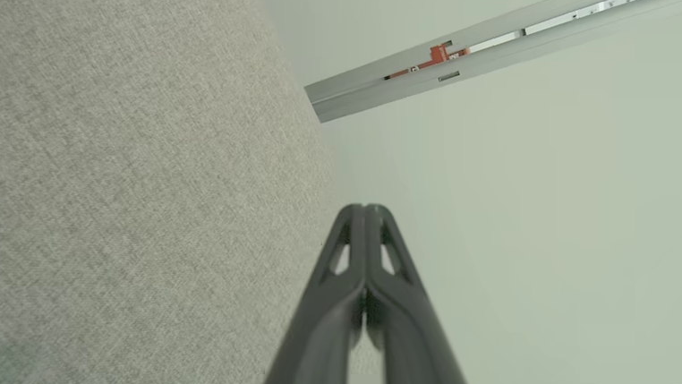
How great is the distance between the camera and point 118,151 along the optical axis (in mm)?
189

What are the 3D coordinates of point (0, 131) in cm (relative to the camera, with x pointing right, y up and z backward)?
(-11.6, 2.1, -14.7)

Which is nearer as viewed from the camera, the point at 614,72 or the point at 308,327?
the point at 308,327

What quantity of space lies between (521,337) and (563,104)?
1.884 feet

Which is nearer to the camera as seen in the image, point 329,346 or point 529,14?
point 329,346

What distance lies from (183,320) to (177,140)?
0.293ft

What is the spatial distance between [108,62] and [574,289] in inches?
37.73

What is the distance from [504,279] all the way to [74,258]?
0.895 m

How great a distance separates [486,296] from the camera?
0.951 metres

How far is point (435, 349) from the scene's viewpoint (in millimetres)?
65

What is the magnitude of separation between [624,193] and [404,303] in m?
0.855

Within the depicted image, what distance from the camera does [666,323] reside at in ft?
2.974

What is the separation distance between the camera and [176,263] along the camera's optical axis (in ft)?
0.670

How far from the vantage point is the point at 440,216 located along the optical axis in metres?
0.860

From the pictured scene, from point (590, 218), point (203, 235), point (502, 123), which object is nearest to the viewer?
point (203, 235)

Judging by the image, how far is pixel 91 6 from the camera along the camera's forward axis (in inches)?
7.66

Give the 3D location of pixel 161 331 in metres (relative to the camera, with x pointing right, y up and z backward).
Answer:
(-0.077, -0.060, -0.188)

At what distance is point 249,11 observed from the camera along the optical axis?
340 mm

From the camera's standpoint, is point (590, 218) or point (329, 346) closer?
point (329, 346)

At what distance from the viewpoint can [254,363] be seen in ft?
0.779

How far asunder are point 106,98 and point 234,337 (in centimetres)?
13.2

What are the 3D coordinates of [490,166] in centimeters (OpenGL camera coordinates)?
(27.3, 4.6, -78.5)

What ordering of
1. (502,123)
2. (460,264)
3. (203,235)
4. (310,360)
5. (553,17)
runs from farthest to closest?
(460,264) > (502,123) > (553,17) > (203,235) > (310,360)
